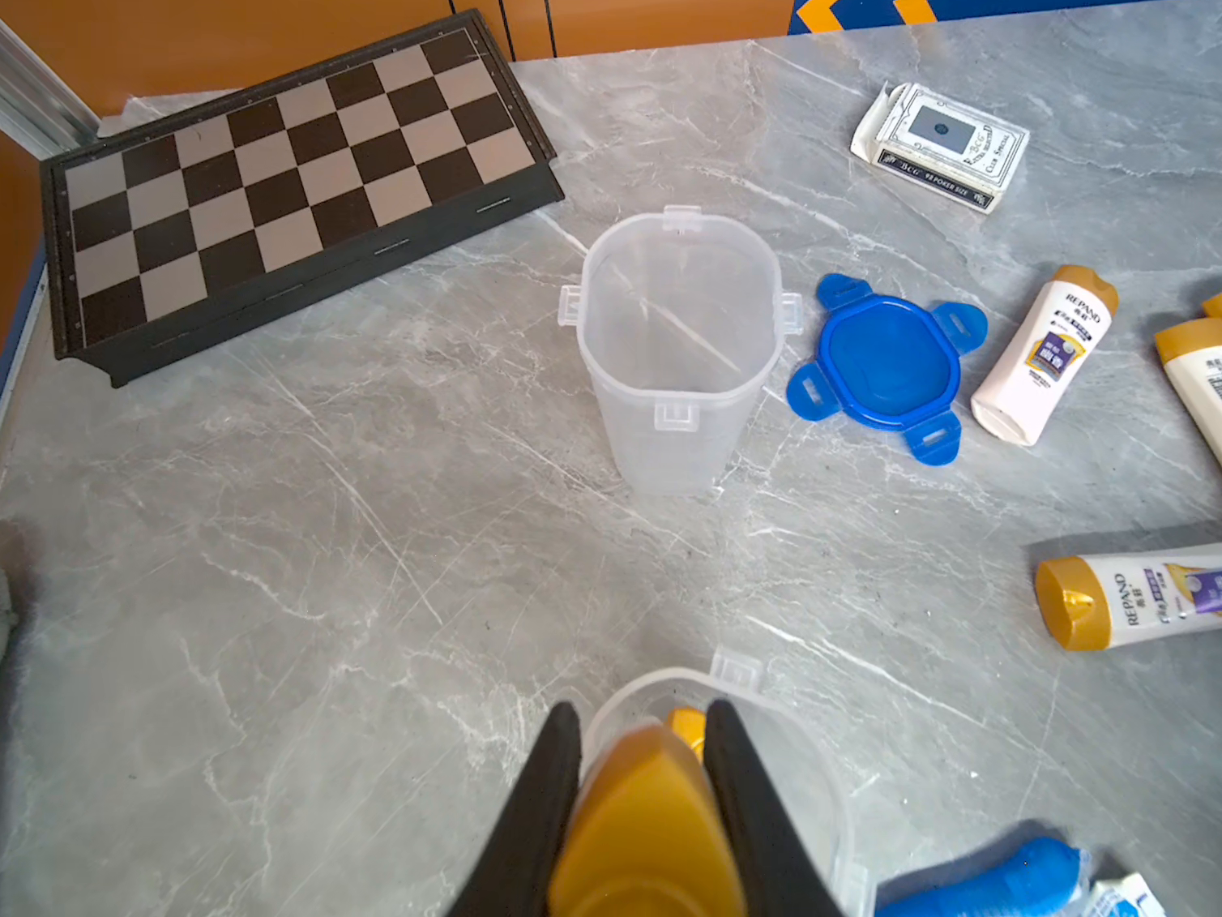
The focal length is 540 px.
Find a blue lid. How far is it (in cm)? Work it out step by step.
Location: (880, 374)
Opposite edges: (818, 352), (958, 387)
Size in the image = sqrt((958 - 818)**2 + (387 - 352)**2) = 144 px
Actual size ~ 8.5 cm
Distance = focal length * actual size / size in the image = 540 * 8.5 / 144 = 31.9 cm
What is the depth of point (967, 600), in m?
0.29
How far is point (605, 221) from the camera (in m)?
0.39
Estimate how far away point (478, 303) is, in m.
0.36
